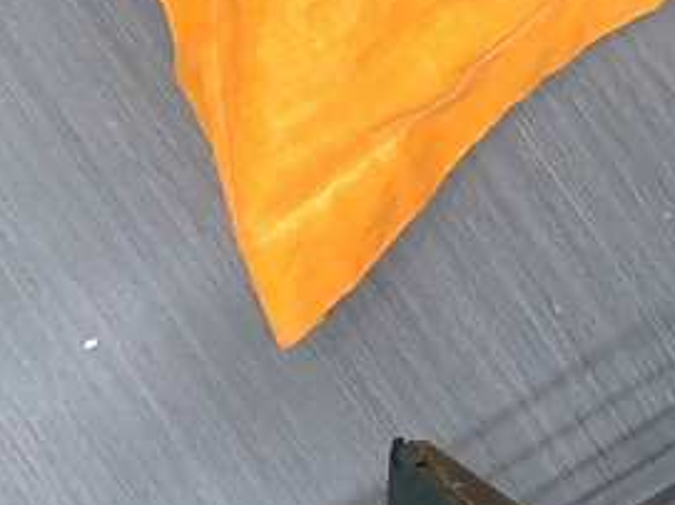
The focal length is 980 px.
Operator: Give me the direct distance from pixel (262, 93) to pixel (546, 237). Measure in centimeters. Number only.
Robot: 15.7
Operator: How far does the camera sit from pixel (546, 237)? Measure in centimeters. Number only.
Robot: 44.6
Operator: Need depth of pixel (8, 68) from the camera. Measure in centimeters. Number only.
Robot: 41.8
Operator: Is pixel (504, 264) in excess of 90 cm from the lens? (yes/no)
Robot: no
